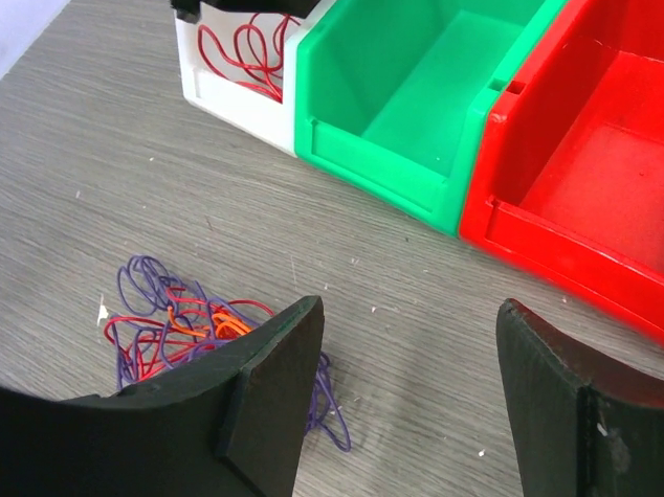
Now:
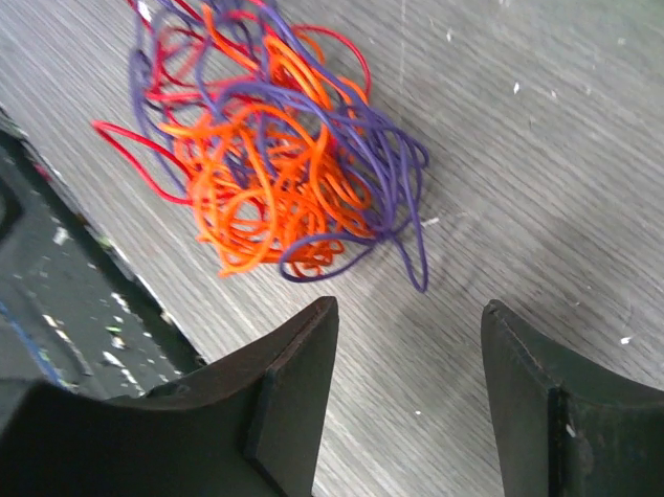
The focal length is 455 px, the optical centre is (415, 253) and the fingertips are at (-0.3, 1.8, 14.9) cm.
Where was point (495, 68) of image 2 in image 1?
[358, 300]
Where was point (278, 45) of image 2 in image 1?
[220, 316]
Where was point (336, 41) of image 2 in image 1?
[253, 305]
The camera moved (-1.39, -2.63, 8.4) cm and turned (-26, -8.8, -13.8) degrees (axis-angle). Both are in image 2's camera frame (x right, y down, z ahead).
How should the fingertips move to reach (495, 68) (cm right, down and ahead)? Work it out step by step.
Match in image 1: (358, 300)
Lens distortion: small
Without the rotation = (358, 300) rotated by (26, 8.8, 13.8) degrees = (443, 81)
Shift in x = 443 - 495 = -52 px
Pixels from centre = 443 - 415 = 28 px
Depth = (focal length · move right - pixels from centre · move ahead) / shift = (455 · (-1.39) - 28 · 8.4) / (-52) = (-632.45 - 235.2) / (-52) = -867.65 / (-52) = 16.7 cm
Right of the camera = (x - centre x) · depth / focal length = (495 - 415) · 16.7 / 455 = 2.9 cm
Down from the camera = (y - centre y) · depth / focal length = (68 - 253) · 16.7 / 455 = -6.8 cm
From the fingertips = (right, down, depth) - fingertips = (2.9, -6.8, 16.7) - (-0.3, 1.8, 14.9) = (3.2, -8.6, 1.8) cm
Between the fingers? no
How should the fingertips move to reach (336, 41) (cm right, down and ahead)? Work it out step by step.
Match in image 1: (253, 305)
Lens distortion: small, but the parallax is too slight for a reliable depth
Estimated depth ≈ 18.9 cm
Right of the camera = (x - centre x) · depth / focal length = (336 - 415) · 18.9 / 455 = -3.3 cm
Down from the camera = (y - centre y) · depth / focal length = (41 - 253) · 18.9 / 455 = -8.8 cm
From the fingertips = (right, down, depth) - fingertips = (-3.3, -8.8, 18.9) - (-0.3, 1.8, 14.9) = (-3.0, -10.6, 4.0) cm
Between the fingers? no
